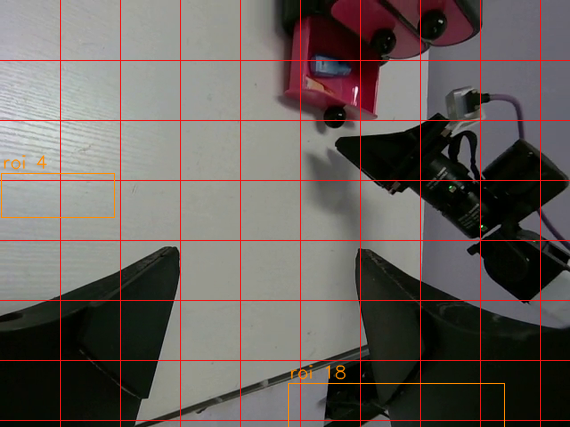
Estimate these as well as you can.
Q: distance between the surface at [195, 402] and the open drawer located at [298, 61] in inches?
Measured in 3D, the distance from the surface at [195, 402] to the open drawer located at [298, 61] is 15.2 inches.
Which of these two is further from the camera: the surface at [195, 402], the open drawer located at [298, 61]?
When the surface at [195, 402] and the open drawer located at [298, 61] are compared by camera distance, the farther is the open drawer located at [298, 61].
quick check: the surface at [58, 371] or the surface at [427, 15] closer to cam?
In this photo, of the surface at [58, 371] and the surface at [427, 15], the one closer to the camera is the surface at [58, 371].
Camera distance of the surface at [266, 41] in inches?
The surface at [266, 41] lies at roughly 16.1 inches from the camera.
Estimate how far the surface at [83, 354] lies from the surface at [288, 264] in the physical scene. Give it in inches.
Between the surface at [288, 264] and the surface at [83, 354], the distance is 14.4 inches.
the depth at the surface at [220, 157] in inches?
The distance between the camera and the surface at [220, 157] comes out to 14.2 inches.
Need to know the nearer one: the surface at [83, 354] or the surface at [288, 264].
Depth-wise, of the surface at [83, 354] and the surface at [288, 264], the nearer is the surface at [83, 354].
